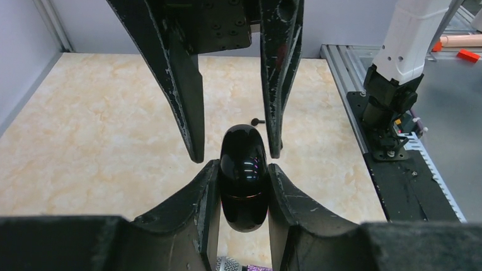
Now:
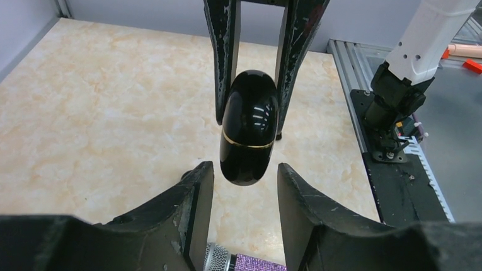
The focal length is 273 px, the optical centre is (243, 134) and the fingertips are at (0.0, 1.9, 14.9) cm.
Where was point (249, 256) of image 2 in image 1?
[259, 267]
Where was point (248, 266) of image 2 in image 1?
out of view
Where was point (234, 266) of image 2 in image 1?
out of view
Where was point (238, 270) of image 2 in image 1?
out of view
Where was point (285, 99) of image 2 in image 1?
[275, 126]
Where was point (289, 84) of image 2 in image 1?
[275, 113]
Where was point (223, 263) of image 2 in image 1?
out of view
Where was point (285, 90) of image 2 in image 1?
[273, 119]
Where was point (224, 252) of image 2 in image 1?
[235, 264]
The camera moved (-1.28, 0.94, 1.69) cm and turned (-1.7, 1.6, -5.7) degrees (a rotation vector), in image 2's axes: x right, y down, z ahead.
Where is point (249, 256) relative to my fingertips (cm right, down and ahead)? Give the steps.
Same point in image 1: (259, 267)
Lens distortion: small
With the camera's turn undone = (259, 267) rotated by (1.7, -1.6, 5.7) degrees = (239, 258)
Disparity in x = 239 - 249 = -10 px
Pixels from centre = 239 - 243 = -4 px
Depth = (focal length · move right - pixels from centre · move ahead) / disparity = (273 · (-1.28) - (-4) · 1.69) / (-10) = (-349.44 - (-6.76)) / (-10) = -342.68 / (-10) = 34.3 cm
Right of the camera = (x - centre x) · depth / focal length = (249 - 243) · 34.3 / 273 = 0.8 cm
Down from the camera = (y - centre y) · depth / focal length = (256 - 134) · 34.3 / 273 = 15.3 cm
Offset = (right, down, depth) - fingertips = (0.8, 15.3, 34.3) - (0.0, 1.9, 14.9) = (0.8, 13.4, 19.4) cm
If I closed now, would that point be between the fingertips? no
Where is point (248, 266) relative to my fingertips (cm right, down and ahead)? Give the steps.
Same point in image 1: out of view, so can't triangulate
Depth ≈ 33.3 cm
Right of the camera = (x - centre x) · depth / focal length = (248 - 243) · 33.3 / 273 = 0.6 cm
Down from the camera = (y - centre y) · depth / focal length = (266 - 134) · 33.3 / 273 = 16.1 cm
Offset = (right, down, depth) - fingertips = (0.6, 16.1, 33.3) - (0.0, 1.9, 14.9) = (0.6, 14.2, 18.4) cm
If I closed now, would that point be between the fingertips? no
